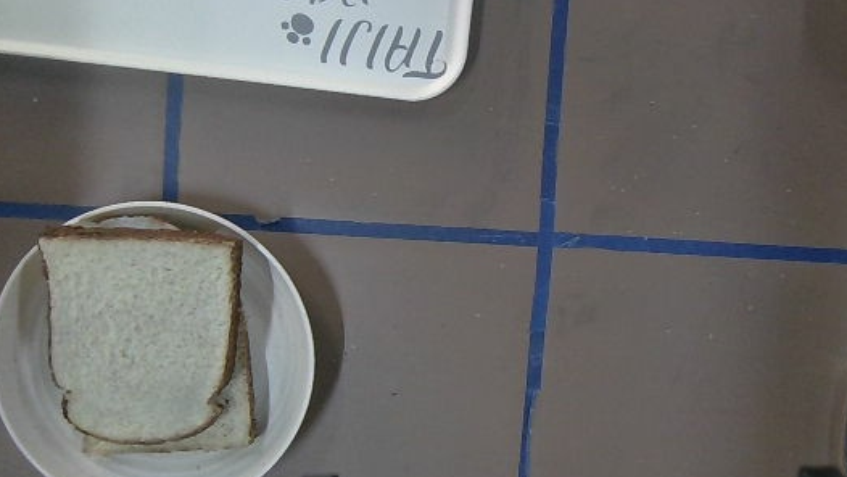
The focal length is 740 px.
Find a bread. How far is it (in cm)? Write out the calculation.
Location: (142, 298)
Edges: (50, 335), (235, 335)
Size in the image = 235 - 50 = 185 px
Actual size ≈ 10.8 cm
Depth = focal length × actual size / size in the image = 740 × 10.8 / 185 = 43.2 cm
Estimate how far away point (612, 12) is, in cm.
48.7
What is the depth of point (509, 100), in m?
0.49
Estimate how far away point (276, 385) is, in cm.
48.8
